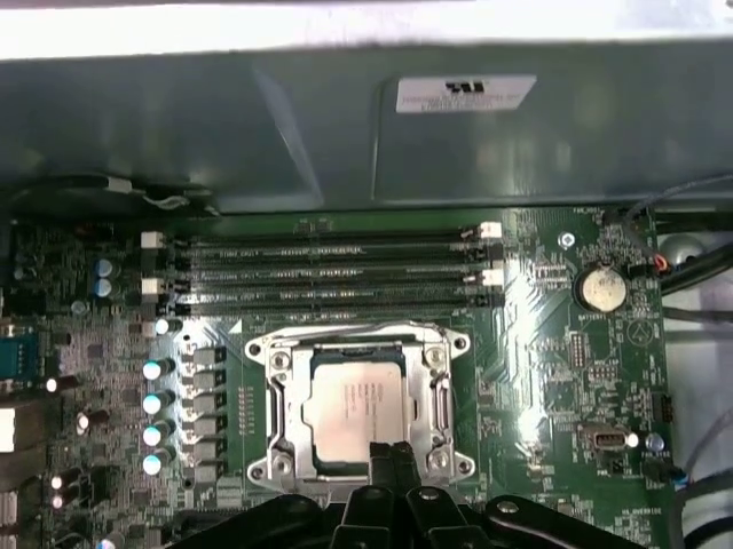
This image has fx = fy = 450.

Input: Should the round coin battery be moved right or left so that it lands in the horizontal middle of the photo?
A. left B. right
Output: A
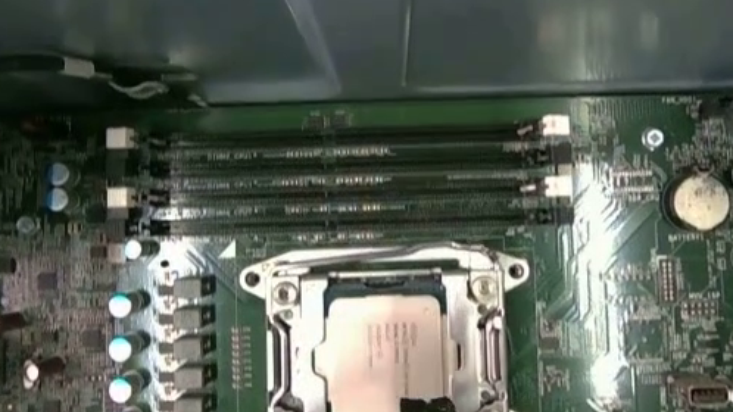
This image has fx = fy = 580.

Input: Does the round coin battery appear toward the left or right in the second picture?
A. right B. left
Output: A
